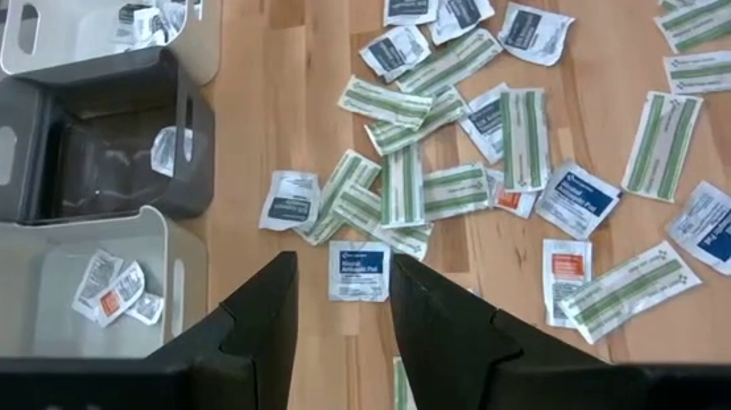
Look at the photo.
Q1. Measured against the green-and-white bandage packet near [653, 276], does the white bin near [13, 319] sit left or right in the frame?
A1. left

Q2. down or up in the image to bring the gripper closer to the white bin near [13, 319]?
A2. down

